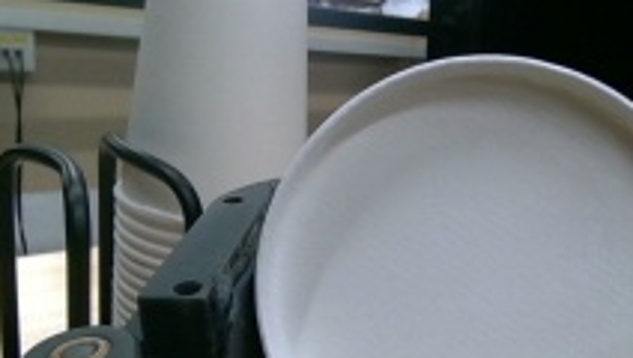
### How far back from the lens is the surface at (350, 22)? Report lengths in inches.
Roughly 63.1 in from the viewpoint.

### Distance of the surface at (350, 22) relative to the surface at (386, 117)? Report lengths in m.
It comes to 1.560 m.

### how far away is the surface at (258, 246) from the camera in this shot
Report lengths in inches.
Estimated at 3.6 in.

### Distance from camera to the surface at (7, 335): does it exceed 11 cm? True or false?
True.

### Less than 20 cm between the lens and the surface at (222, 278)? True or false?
True.

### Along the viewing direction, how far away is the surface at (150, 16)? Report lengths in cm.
23.6 cm.

